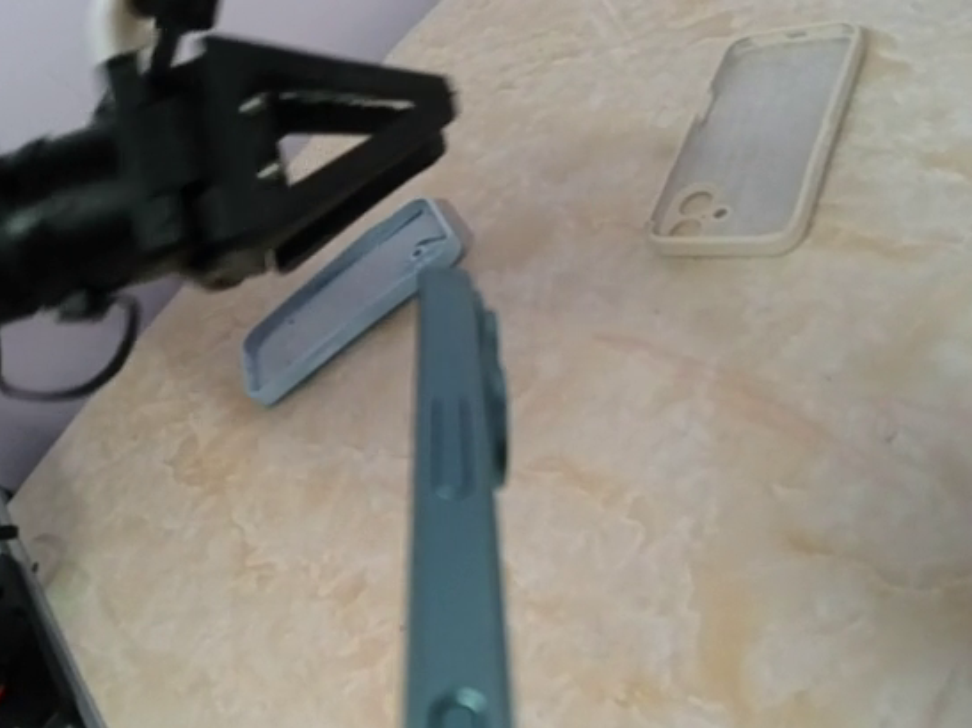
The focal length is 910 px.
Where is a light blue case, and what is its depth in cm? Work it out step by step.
Location: (347, 299)
Endpoints: (246, 377), (454, 213)
Span in the image = sqrt((454 - 246)^2 + (377 - 213)^2) = 265 px
Physical span ≈ 15.8 cm
Distance = focal length * physical span / span in the image = 910 * 15.8 / 265 = 54.3 cm
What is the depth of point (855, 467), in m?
0.29
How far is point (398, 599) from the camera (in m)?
0.38
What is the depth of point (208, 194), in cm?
24.5
